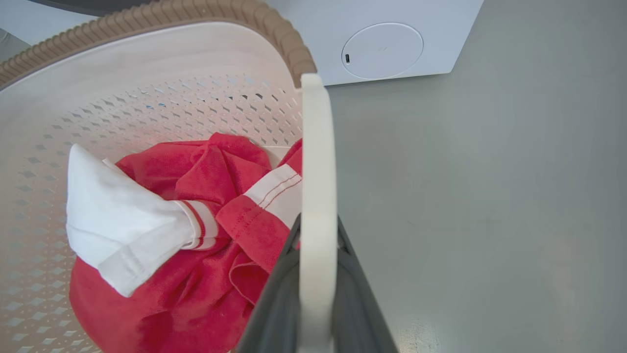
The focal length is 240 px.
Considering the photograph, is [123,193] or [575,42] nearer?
[123,193]

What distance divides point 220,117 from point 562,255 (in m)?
0.293

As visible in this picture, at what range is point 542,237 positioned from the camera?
186 mm

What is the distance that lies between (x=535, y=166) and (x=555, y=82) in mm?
81

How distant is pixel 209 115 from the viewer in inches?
7.56

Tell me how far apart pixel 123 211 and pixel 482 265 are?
0.269 m

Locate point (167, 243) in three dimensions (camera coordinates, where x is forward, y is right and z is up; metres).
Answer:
(0.146, -0.090, -0.041)

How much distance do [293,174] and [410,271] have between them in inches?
5.67

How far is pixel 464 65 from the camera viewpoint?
0.221m

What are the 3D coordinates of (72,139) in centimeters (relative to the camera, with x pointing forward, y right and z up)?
(19.2, -20.3, 3.2)

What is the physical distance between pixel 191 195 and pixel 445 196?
20.6 centimetres

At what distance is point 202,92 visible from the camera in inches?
7.05

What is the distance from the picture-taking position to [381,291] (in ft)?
0.684

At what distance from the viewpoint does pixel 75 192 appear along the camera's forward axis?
15.9 centimetres

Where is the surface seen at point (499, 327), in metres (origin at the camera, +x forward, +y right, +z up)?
(0.184, 0.148, -0.119)

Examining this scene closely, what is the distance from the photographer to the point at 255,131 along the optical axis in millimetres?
198

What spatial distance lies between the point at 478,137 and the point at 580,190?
0.087 metres

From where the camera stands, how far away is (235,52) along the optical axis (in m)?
0.147

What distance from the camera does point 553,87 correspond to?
0.661 ft

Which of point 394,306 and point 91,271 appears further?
point 394,306
